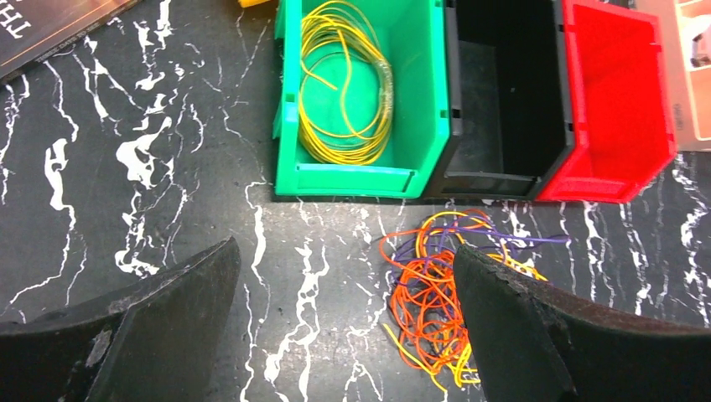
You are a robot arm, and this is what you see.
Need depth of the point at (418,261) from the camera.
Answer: 32.9 cm.
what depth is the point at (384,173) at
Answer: 28.2 cm.
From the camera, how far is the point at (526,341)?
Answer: 8.6 cm.
